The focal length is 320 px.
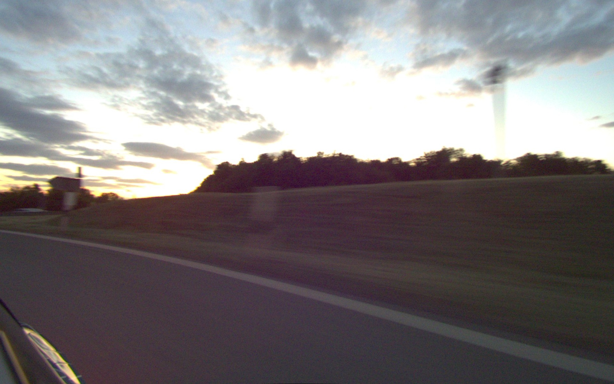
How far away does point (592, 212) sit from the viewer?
7.19m

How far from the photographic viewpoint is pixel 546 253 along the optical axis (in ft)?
20.3

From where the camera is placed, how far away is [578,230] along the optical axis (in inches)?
263

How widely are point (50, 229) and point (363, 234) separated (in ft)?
48.6

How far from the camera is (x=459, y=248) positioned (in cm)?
705

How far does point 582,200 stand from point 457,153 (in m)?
78.8

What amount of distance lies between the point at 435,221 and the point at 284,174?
68.0 metres

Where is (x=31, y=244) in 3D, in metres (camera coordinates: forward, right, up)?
(10.17, -8.63, -1.65)

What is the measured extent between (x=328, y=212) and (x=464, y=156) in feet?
261

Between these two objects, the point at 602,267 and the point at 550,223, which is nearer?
the point at 602,267

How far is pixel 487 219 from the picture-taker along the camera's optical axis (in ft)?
26.4

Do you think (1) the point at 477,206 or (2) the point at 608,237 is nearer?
(2) the point at 608,237

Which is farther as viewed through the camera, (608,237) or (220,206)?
(220,206)

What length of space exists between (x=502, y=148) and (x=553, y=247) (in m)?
17.6

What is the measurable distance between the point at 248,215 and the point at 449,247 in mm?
7367

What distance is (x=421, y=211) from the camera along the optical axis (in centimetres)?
939

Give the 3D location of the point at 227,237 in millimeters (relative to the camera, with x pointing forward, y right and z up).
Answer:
(10287, -2396, -1470)

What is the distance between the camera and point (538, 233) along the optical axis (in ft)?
22.7

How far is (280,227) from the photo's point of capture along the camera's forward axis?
34.2ft

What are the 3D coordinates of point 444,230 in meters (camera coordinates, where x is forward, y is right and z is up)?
(8.05, 3.59, -0.97)

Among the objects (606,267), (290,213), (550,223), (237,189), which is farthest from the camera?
(237,189)

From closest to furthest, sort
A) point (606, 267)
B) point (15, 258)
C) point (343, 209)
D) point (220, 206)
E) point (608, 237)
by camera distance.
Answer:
1. point (606, 267)
2. point (608, 237)
3. point (15, 258)
4. point (343, 209)
5. point (220, 206)

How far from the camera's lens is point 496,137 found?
70.8 feet
